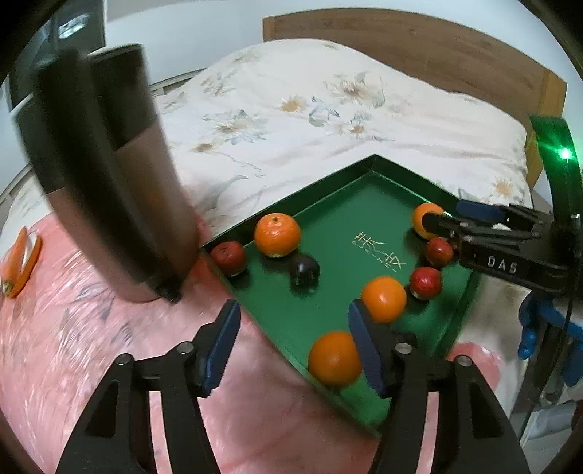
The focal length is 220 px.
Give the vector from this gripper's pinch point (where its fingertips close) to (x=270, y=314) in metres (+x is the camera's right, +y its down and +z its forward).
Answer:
(-0.019, 0.024, 0.056)

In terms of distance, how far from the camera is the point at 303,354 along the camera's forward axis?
0.531 ft

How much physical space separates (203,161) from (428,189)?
0.37 metres

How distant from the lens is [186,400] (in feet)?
0.16

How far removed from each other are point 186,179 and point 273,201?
6.33 inches

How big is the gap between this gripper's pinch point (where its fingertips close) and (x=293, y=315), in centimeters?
6.1

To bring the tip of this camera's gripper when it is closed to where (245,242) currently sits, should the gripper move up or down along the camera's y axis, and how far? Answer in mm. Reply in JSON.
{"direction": "up", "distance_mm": 39}

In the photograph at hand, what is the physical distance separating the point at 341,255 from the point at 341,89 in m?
0.56

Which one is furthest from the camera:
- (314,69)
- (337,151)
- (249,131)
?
(314,69)

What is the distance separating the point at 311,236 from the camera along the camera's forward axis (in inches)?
9.68

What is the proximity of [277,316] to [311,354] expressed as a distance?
58 mm

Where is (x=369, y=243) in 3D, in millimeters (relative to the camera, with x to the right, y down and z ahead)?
(85, -4, 237)

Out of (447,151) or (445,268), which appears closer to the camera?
(445,268)

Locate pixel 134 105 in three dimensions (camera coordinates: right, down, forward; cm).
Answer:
(-11.5, -10.2, 10.7)

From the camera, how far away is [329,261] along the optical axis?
0.22 m

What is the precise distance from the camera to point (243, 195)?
29.0 centimetres

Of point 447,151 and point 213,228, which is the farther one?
point 447,151

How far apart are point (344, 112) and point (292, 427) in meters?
0.61

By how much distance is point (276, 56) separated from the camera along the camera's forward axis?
603 millimetres

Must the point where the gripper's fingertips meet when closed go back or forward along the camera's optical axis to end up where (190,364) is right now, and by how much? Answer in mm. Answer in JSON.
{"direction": "back", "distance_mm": 62}

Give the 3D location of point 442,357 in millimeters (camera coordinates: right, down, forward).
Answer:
(112, 83, 125)

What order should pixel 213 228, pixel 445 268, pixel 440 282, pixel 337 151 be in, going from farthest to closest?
pixel 337 151, pixel 213 228, pixel 445 268, pixel 440 282

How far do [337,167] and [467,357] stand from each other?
323mm

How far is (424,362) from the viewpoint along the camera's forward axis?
0.06 meters

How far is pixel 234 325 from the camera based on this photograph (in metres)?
0.10

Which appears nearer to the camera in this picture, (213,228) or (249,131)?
(213,228)

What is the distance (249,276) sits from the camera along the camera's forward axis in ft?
0.70
